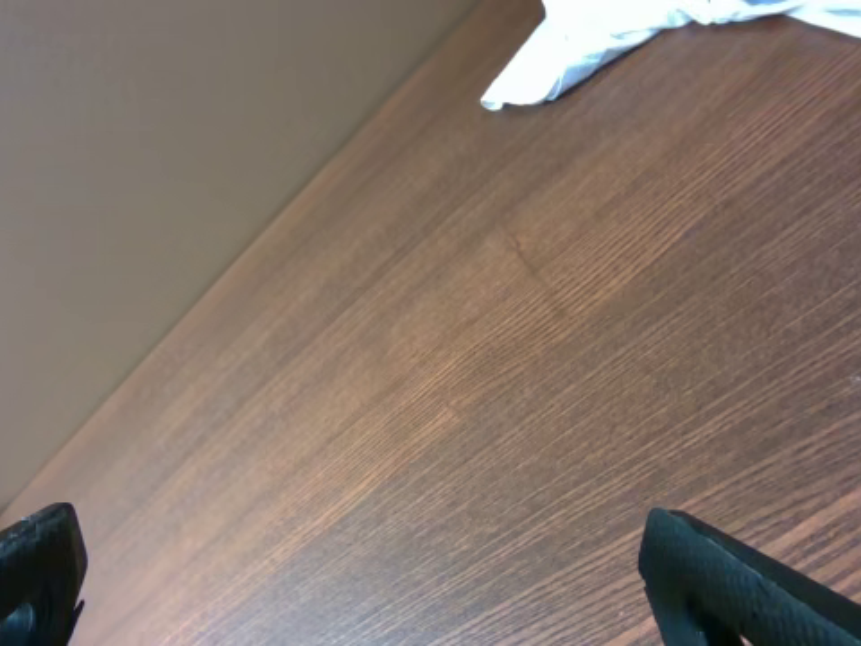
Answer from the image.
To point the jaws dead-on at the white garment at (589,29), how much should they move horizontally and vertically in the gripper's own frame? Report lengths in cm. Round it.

14 to the right; 9 up

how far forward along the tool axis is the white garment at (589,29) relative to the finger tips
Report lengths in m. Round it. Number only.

0.35

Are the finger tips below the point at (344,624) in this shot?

no

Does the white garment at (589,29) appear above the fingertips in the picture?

yes

